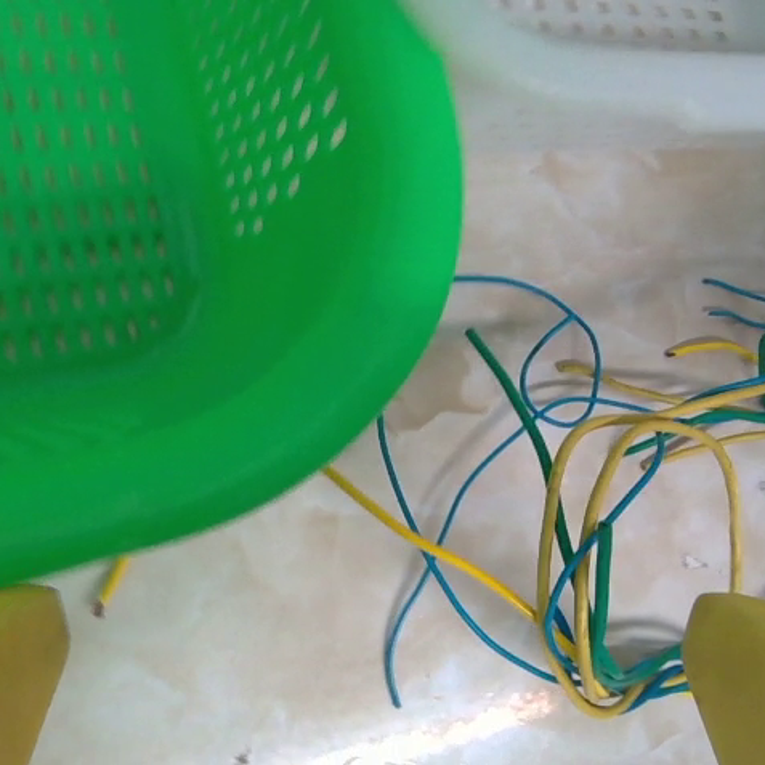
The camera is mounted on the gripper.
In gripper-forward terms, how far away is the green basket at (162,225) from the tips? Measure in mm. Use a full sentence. Along where the gripper points, the separation between its tips and the green basket at (162,225) is 124 millimeters.
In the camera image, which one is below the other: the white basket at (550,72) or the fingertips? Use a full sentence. The fingertips appear below the white basket at (550,72) in the camera image.
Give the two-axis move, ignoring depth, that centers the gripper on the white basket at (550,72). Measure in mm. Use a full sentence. In the plane at right angles to the fingers, the tool must move to align with the white basket at (550,72) by 33 millimeters to the right and 74 millimeters up.
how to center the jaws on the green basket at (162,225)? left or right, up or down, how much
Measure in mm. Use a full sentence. The planar move that aligns the end effector with the green basket at (162,225) is 64 millimeters to the left and 33 millimeters up.
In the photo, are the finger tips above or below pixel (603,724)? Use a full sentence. In the photo, the finger tips are above pixel (603,724).
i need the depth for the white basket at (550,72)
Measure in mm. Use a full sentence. The z-distance from the camera to the white basket at (550,72) is 119 millimeters.
